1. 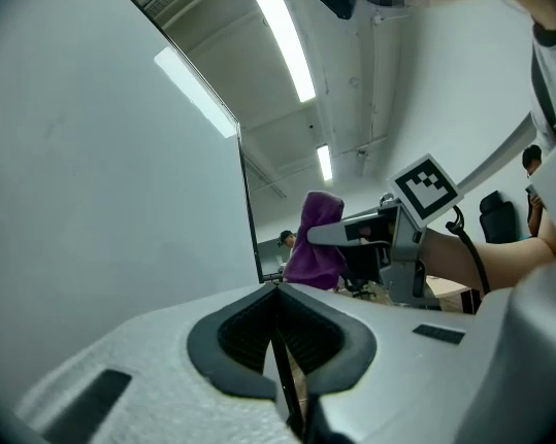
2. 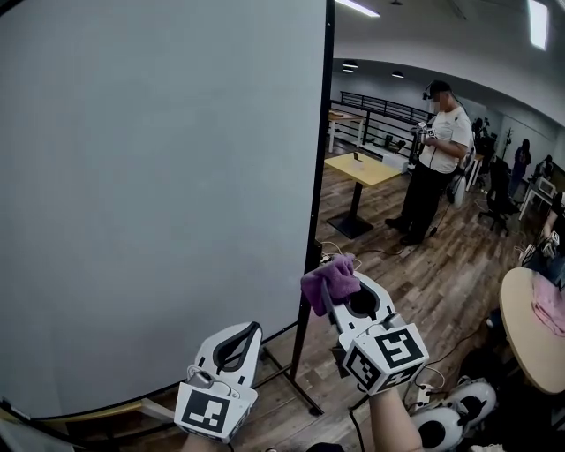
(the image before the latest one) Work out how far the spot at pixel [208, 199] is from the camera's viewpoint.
10.3 inches

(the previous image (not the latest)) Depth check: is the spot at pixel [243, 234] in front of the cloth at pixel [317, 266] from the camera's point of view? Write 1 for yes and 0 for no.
0

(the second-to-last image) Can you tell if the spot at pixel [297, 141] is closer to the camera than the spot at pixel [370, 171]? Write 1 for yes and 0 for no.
1

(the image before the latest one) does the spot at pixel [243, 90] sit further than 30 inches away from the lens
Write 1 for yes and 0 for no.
1

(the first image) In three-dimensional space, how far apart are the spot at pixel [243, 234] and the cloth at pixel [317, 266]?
7.3 inches

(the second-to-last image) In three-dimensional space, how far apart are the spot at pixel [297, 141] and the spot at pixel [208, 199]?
120.2 inches

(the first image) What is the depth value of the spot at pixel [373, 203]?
157.4 inches

